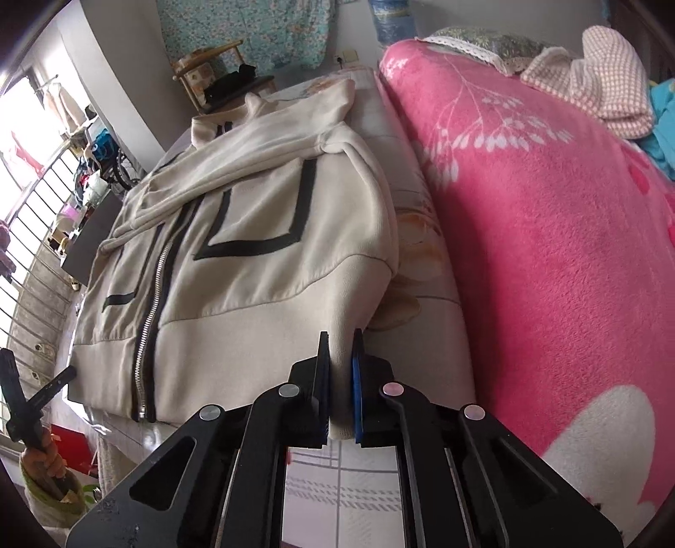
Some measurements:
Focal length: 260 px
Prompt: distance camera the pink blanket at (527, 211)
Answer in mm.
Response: 144

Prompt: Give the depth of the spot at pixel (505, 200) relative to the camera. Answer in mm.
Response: 161

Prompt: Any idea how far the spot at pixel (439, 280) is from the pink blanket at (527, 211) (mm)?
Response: 84

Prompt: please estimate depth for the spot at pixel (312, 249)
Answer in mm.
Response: 194

